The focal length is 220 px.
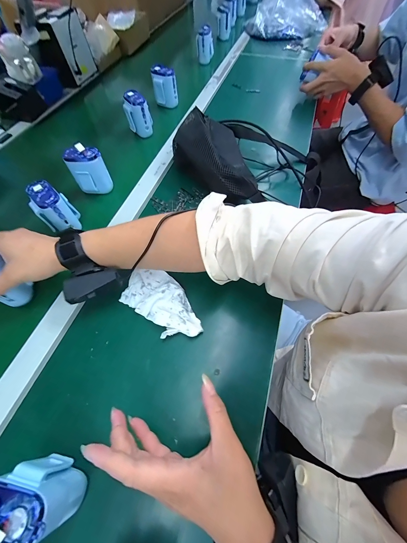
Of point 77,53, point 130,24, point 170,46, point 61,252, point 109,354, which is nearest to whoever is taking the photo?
point 61,252

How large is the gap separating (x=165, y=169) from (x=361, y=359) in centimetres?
49.5

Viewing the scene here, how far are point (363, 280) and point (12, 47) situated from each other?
93.9 cm

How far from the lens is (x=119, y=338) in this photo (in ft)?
1.064

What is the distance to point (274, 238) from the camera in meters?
0.232

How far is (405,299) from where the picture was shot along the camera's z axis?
0.164 m

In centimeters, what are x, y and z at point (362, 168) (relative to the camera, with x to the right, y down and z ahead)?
(49.9, -32.4, 70.1)

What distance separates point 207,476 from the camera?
175 millimetres

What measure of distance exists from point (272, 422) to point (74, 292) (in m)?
0.323

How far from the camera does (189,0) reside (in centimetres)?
123.2

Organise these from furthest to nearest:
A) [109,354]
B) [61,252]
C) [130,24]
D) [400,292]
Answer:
[130,24] > [109,354] > [61,252] > [400,292]

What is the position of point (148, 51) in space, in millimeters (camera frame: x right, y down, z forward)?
(-248, -989, 1005)

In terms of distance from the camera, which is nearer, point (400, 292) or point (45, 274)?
point (400, 292)

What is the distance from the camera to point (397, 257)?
0.552 feet

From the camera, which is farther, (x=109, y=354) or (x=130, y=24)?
(x=130, y=24)

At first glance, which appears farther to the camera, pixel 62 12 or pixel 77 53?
pixel 77 53

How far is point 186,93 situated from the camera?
4.689 ft

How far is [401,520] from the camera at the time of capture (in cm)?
16.5

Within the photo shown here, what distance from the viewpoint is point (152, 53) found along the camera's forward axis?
3.411ft

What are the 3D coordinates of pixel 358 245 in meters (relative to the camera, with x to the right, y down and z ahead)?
(0.131, -0.022, 0.189)

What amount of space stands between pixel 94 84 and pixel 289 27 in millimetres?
792

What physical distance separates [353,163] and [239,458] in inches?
33.86

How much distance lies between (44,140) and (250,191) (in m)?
0.689
